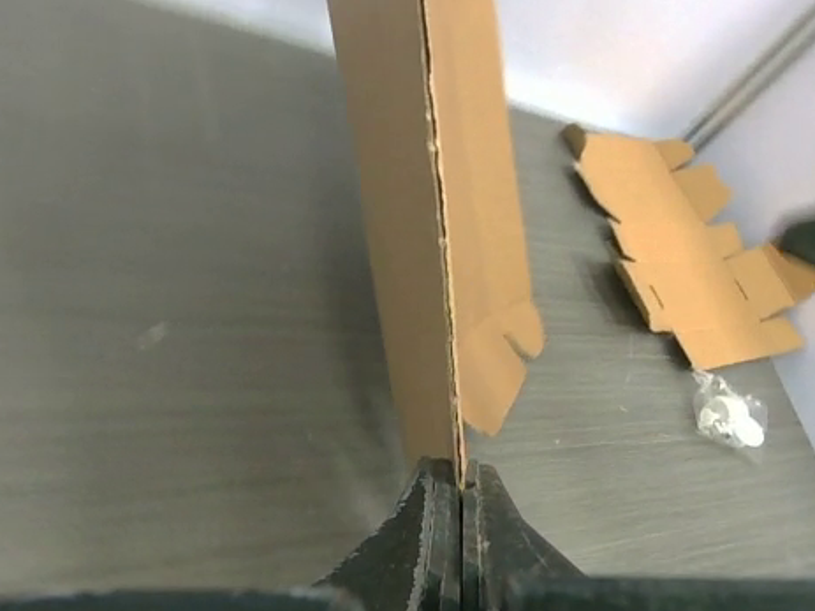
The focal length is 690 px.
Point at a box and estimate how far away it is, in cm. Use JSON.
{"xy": [722, 294], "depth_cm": 82.0}
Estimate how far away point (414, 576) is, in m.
0.085
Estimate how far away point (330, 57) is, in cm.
65.3
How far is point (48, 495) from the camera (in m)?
0.356
